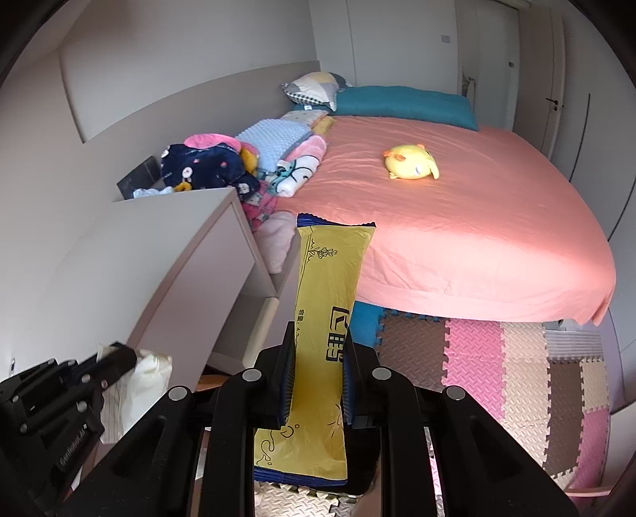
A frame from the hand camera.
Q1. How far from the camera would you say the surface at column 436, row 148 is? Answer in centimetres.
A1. 104.9 centimeters

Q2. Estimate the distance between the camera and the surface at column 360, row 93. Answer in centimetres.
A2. 145.3 centimeters

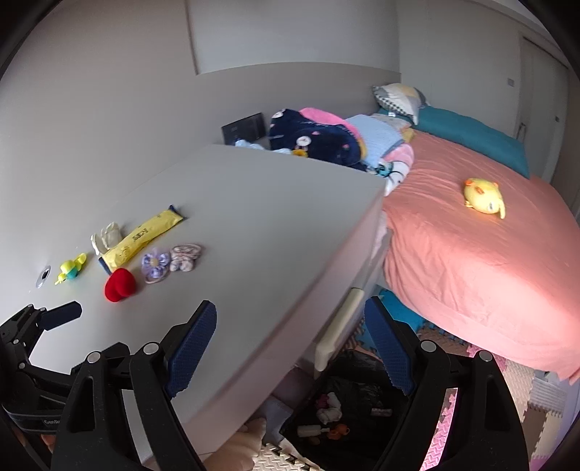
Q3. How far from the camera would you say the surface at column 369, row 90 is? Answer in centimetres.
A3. 127.0 centimeters

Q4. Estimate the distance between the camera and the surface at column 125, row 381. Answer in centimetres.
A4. 5.9 centimeters

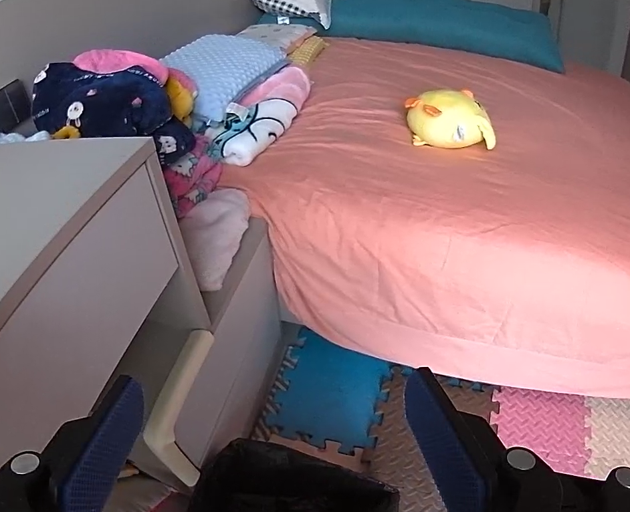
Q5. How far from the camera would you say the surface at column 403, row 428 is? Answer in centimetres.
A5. 89.5 centimeters

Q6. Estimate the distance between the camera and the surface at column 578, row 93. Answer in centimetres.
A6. 127.9 centimeters

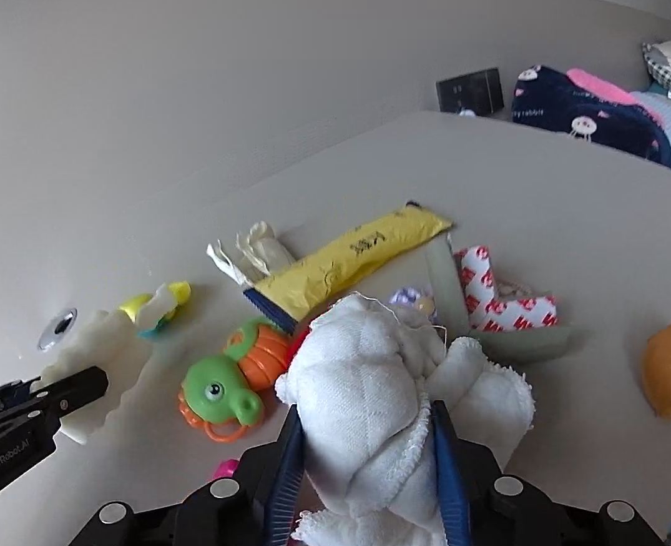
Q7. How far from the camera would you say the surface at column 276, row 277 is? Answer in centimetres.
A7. 24.4 centimeters

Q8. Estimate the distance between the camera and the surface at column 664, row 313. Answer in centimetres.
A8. 16.3 centimeters

